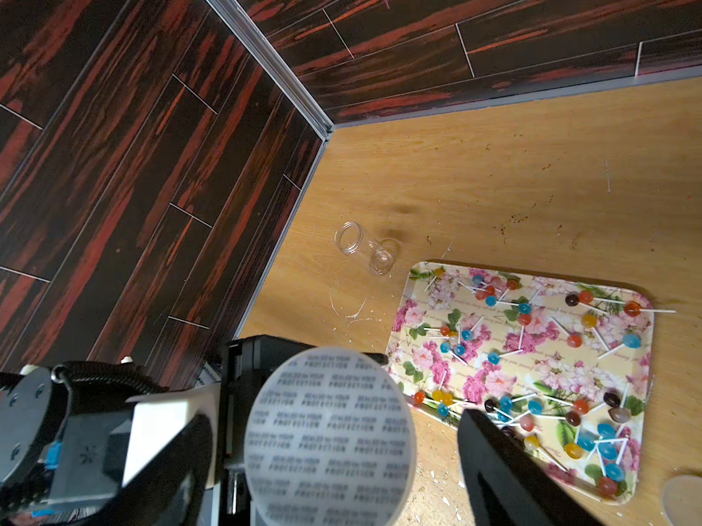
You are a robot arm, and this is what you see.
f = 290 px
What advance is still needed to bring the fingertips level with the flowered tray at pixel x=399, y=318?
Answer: The flowered tray at pixel x=399, y=318: 13.6 inches.
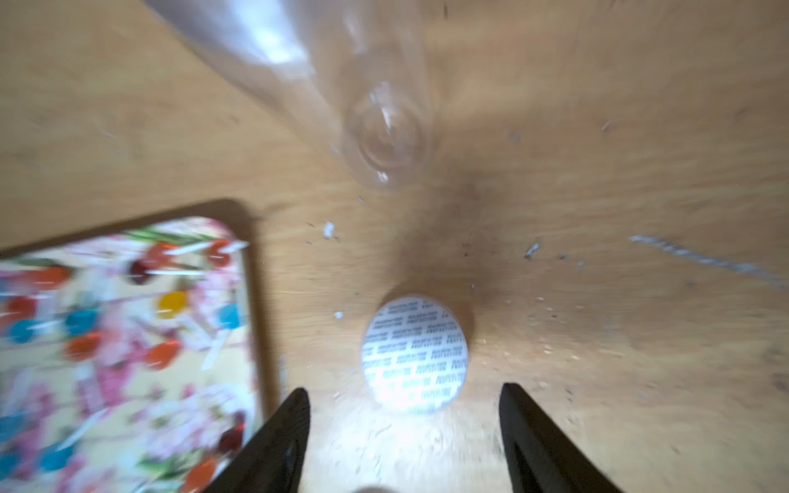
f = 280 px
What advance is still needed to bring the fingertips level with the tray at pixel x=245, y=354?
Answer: The tray at pixel x=245, y=354: 2.1 inches.
